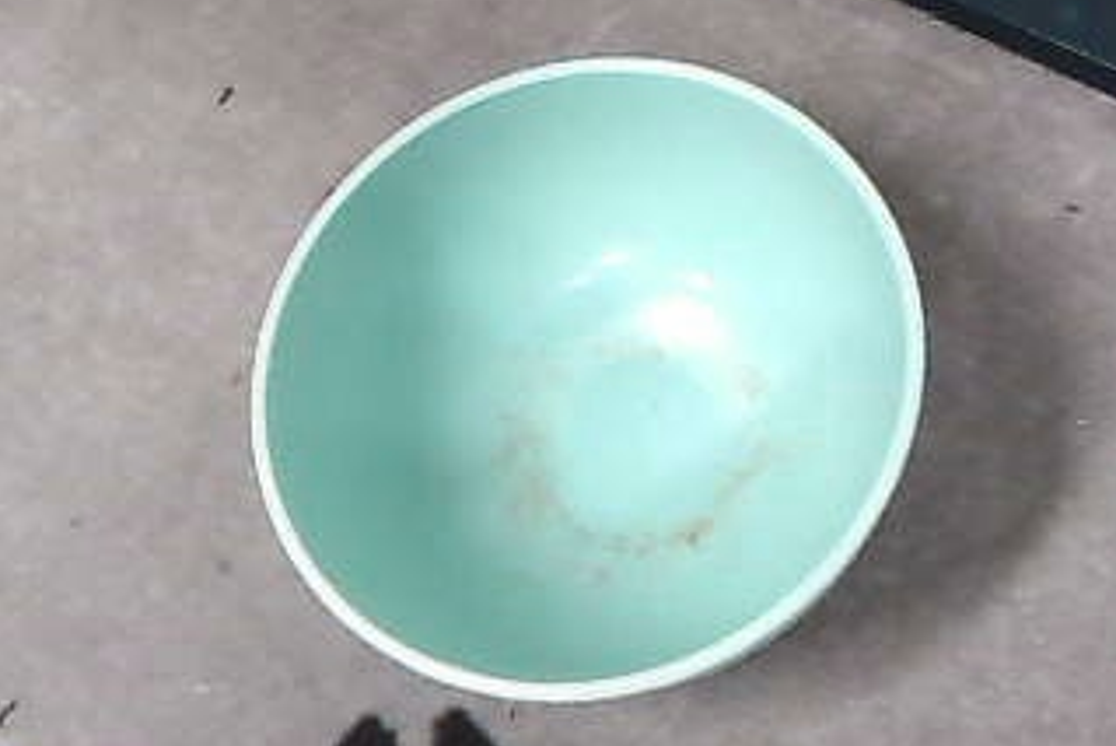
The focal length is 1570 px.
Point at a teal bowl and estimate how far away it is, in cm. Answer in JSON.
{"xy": [592, 355], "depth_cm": 33.2}
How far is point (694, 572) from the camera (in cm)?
30.8
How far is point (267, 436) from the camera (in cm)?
29.2
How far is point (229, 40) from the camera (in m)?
0.400
